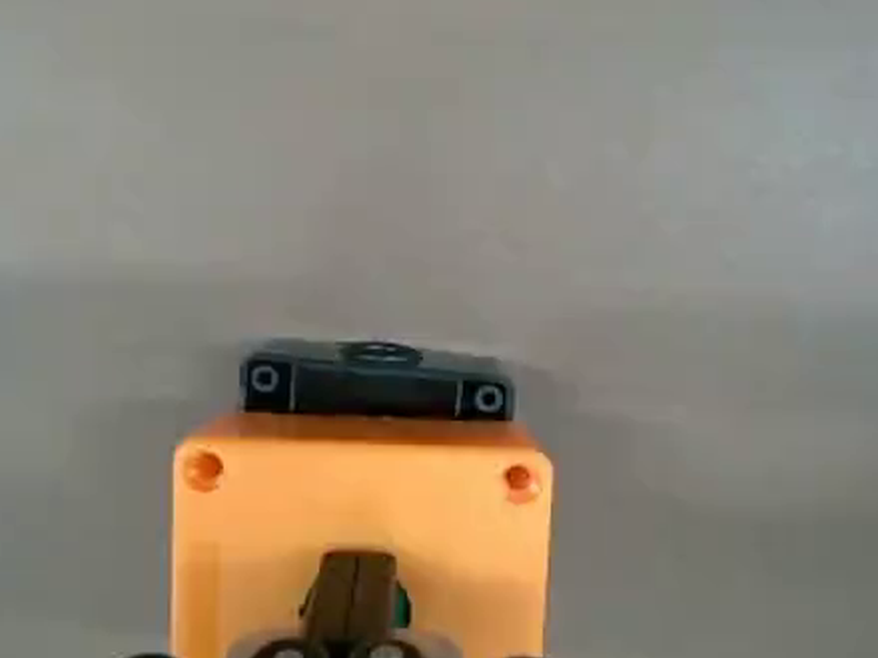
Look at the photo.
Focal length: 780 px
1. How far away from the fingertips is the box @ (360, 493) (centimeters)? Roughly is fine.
Approximately 2 cm.
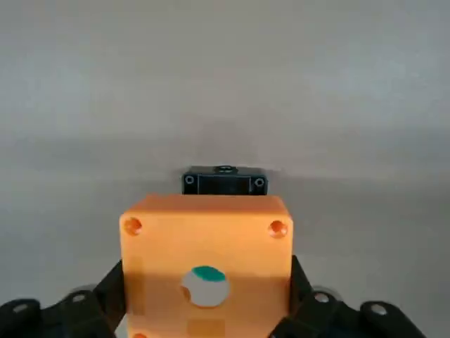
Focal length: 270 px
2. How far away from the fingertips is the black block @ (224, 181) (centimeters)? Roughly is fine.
Approximately 8 cm.
